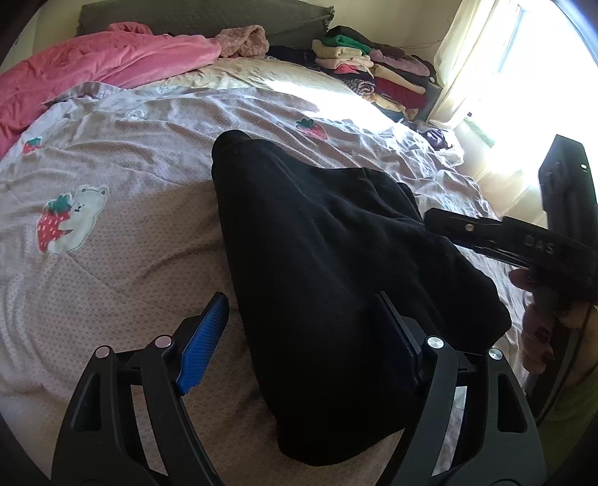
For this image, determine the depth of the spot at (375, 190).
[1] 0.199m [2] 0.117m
[1] 0.199m
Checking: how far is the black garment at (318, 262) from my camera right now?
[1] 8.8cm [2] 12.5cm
[2] 12.5cm
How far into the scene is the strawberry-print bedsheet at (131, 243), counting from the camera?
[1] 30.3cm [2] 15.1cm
[2] 15.1cm
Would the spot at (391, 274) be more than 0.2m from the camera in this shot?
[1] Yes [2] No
[2] No
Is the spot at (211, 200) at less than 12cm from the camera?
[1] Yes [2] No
[2] No
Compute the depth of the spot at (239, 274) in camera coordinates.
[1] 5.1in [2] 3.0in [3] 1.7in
[1] 5.1in
